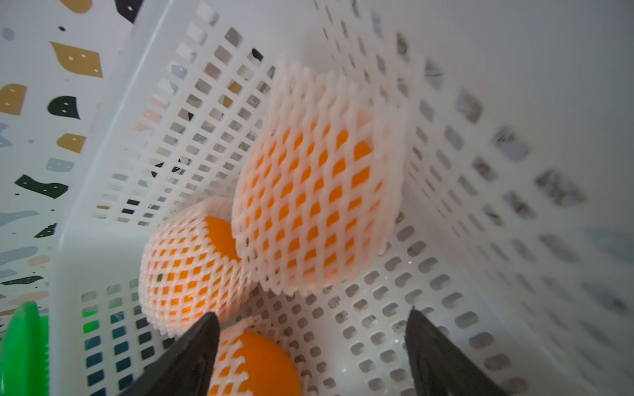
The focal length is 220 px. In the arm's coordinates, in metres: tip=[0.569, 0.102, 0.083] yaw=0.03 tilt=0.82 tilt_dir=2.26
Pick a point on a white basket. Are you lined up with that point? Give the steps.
White basket: pixel (509, 254)
Where the gripper would land, going straight down: (361, 294)
Offset right in the picture ≈ 0.068 m
Offset up in the picture ≈ 0.030 m
Picture right, in the arm's axes = (cos(yaw), sin(yaw)) = (cos(0.03), sin(0.03)) = (1.000, 0.030)
Picture up, in the arm's axes = (-sin(yaw), cos(yaw)) = (-0.030, 1.000)
Move = offset right · picture right + offset up · picture up = 0.068 · (1.000, 0.030) + 0.030 · (-0.030, 1.000) = (0.067, 0.032) m
Goal = tip + move = (0.569, 0.102) + (0.067, 0.032) = (0.636, 0.134) m
Length of the move = √(0.067² + 0.032²) = 0.074 m
Lined up (within 0.02 m)? 0.074 ≥ 0.02, so no
